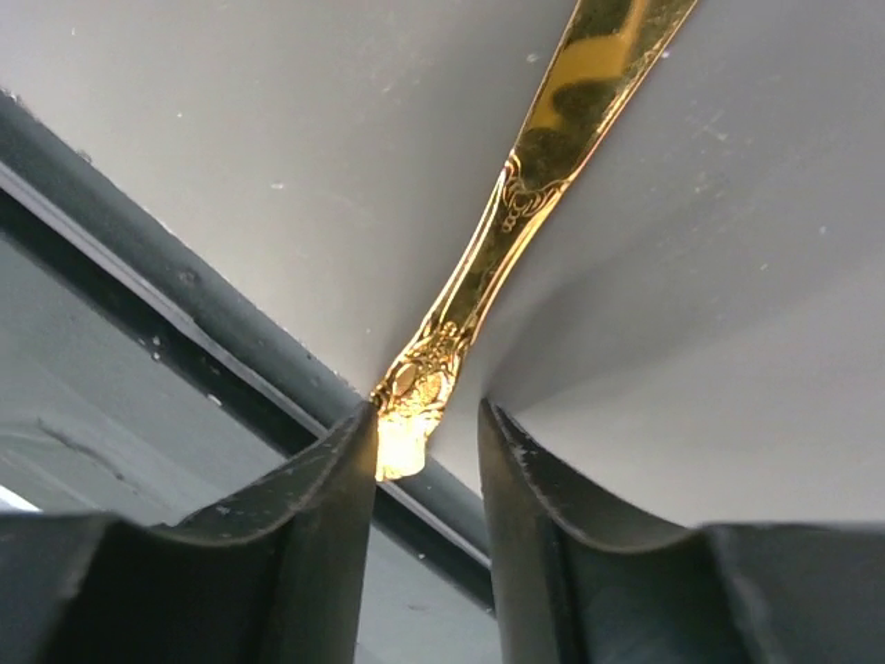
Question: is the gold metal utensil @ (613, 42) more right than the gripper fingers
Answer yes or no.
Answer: Yes

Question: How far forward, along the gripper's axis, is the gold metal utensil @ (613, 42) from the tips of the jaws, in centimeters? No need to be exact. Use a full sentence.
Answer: Ignoring sideways offset, the gold metal utensil @ (613, 42) is ahead of the fingertips along the approach axis by 2cm.

